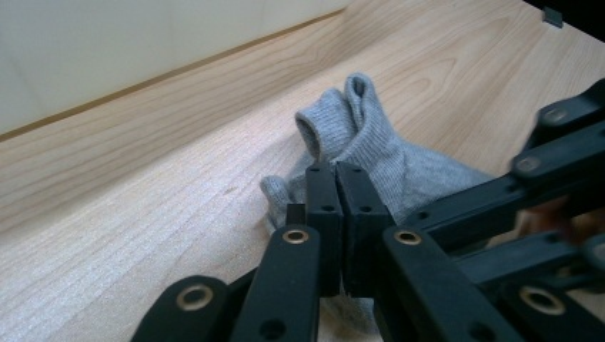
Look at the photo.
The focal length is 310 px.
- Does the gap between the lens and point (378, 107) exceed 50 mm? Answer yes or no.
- yes
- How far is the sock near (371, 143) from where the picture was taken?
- 105 mm
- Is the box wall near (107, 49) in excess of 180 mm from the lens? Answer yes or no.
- no
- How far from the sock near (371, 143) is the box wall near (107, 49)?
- 108 mm
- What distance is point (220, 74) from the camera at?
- 167 mm
